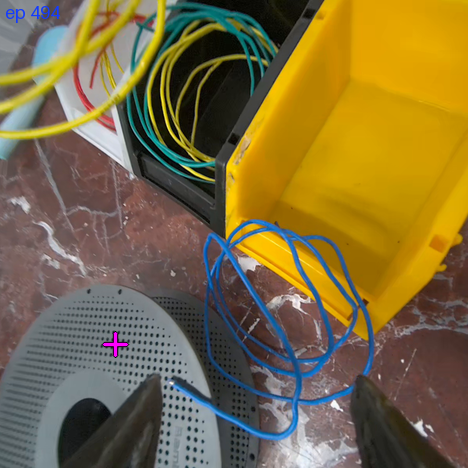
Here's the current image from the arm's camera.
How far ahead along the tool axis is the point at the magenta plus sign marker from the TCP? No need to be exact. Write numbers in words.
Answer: sixty-nine millimetres
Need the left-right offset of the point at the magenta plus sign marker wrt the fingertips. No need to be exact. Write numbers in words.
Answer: left: ninety-three millimetres
